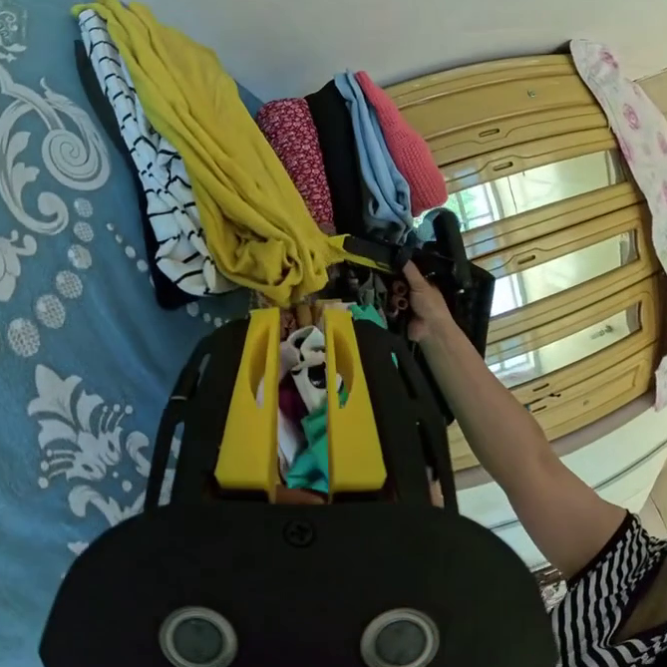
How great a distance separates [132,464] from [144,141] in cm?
24.5

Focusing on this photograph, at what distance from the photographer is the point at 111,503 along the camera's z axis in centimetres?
10.2

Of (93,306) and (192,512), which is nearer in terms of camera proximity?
(192,512)

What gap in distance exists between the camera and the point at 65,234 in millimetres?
114

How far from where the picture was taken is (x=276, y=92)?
695mm

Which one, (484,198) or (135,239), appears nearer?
(135,239)

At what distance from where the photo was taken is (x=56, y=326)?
0.10 metres

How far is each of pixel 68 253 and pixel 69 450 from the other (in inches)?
4.55

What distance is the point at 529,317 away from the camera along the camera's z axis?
1348mm

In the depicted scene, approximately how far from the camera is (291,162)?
23.15 inches

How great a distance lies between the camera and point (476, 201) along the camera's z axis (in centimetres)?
116.0

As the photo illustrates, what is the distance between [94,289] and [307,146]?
64.3cm

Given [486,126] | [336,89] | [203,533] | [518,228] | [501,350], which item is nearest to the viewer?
[203,533]

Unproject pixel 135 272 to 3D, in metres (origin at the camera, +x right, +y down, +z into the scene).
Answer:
(-0.143, -0.044, 0.167)

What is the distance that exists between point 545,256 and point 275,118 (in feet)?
4.51

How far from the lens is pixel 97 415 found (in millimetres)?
114

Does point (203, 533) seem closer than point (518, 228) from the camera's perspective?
Yes

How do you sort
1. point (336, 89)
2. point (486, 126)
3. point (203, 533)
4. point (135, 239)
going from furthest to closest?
point (486, 126) → point (336, 89) → point (135, 239) → point (203, 533)

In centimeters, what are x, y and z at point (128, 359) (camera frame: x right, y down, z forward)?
(-12.8, 1.8, 14.5)

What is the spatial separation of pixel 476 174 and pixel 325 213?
35.94 inches

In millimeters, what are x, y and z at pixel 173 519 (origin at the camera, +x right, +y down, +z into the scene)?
(-32, 40, 45)

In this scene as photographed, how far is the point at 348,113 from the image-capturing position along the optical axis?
0.61 metres

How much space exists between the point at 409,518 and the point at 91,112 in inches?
12.98
